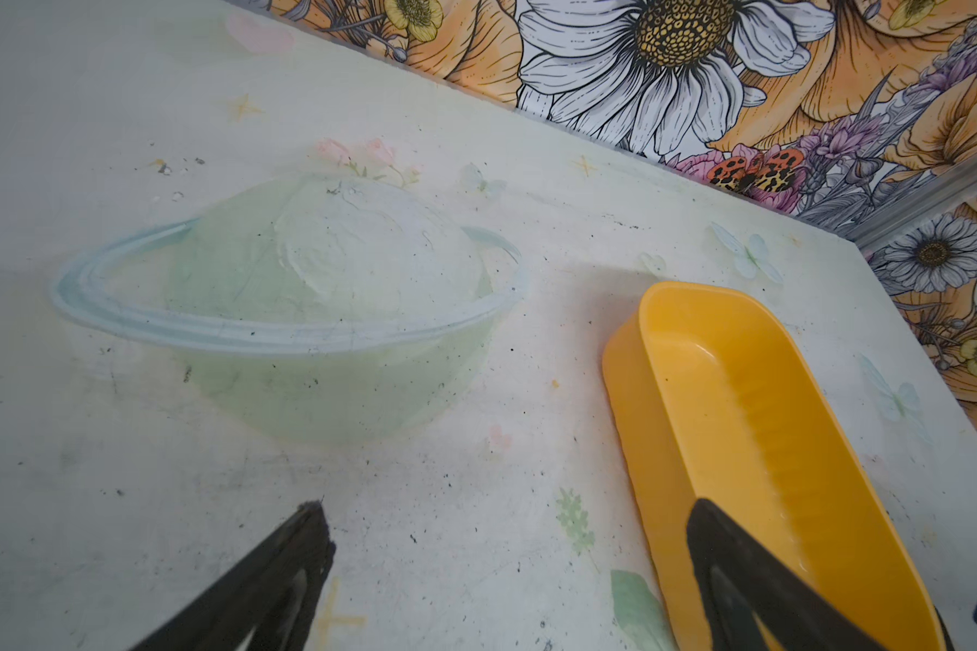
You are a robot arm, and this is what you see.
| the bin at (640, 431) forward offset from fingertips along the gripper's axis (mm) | 127 |
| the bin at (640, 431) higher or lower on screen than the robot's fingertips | higher |
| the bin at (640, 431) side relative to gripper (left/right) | right |
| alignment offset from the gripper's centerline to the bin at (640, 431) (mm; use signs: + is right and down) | [90, 88] |
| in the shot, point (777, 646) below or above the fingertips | below |
